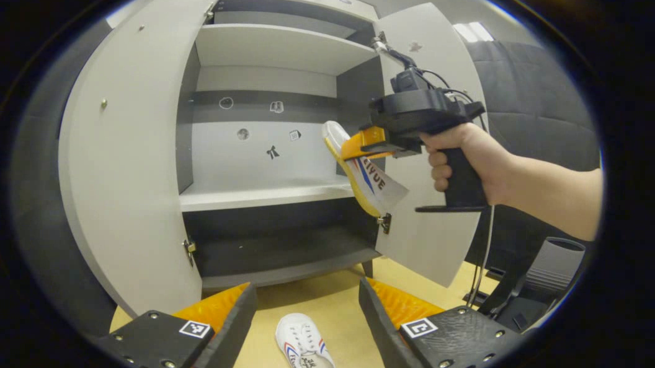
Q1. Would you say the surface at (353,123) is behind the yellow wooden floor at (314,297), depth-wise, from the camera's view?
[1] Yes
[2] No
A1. [1] Yes

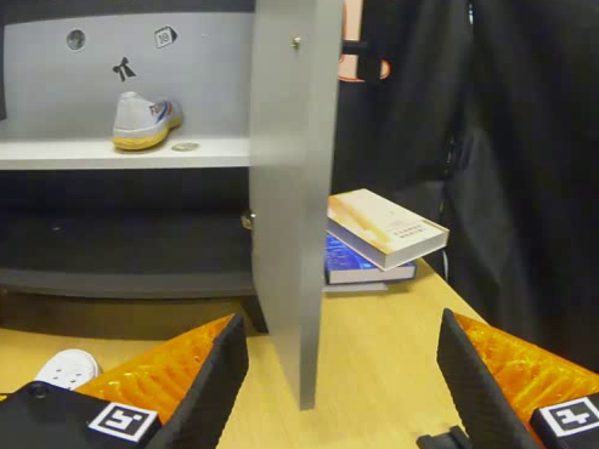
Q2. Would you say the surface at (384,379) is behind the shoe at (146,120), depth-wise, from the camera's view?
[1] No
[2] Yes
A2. [2] Yes

